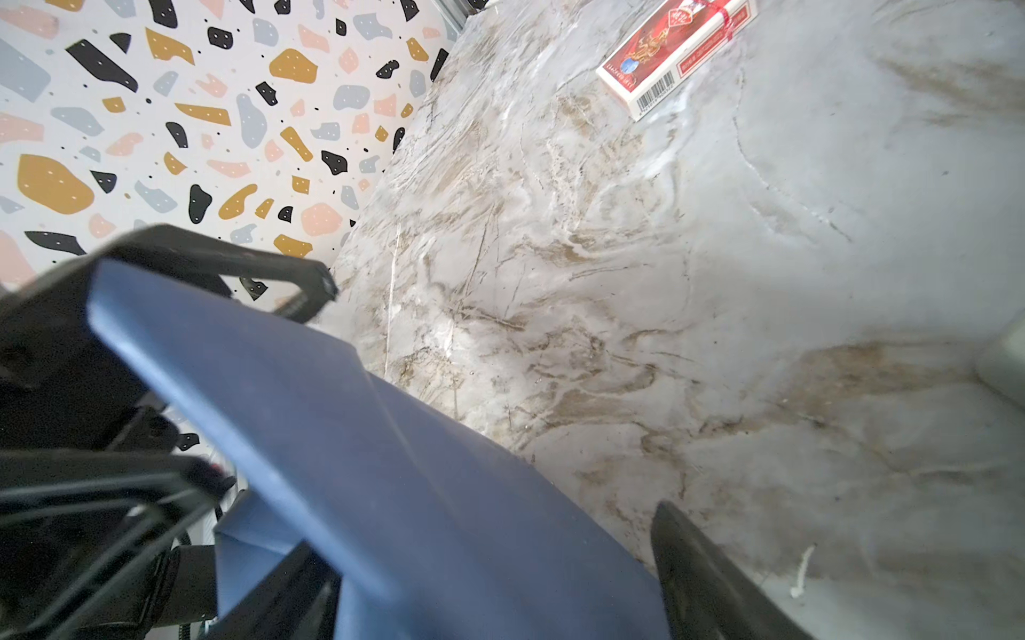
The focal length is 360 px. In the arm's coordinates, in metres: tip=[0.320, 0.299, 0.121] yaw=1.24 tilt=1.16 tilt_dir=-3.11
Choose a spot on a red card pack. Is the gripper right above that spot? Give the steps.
Red card pack: at (688, 28)
Spot straight below the gripper: (501, 521)
Offset right in the image ≈ 0.099 m
Offset up in the image ≈ 0.271 m
Image right, in the arm's axes = (cos(yaw), sin(yaw)) = (cos(1.24), sin(1.24)) = (0.325, 0.946)
Image up, in the arm's axes = (-sin(yaw), cos(yaw)) = (-0.946, 0.325)
Move = offset right × image right + offset up × image up = 0.099 × (0.325, 0.946) + 0.271 × (-0.946, 0.325) = (-0.224, 0.182) m
Target = tip + move = (0.320, 0.299) + (-0.224, 0.182) = (0.096, 0.481) m
Distance to move = √((-0.224)² + 0.182²) = 0.289 m
Lined up (within 0.02 m)? 0.289 ≥ 0.02, so no
